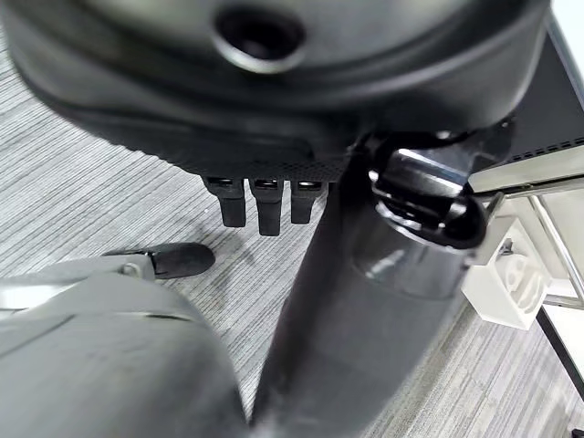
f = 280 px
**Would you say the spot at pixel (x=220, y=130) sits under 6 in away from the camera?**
Yes.

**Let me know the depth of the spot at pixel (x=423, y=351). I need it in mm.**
94 mm.

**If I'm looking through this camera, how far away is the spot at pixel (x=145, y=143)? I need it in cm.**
Roughly 6.7 cm.

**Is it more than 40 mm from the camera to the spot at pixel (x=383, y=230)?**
Yes.

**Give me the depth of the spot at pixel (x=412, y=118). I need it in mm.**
It's about 61 mm away.

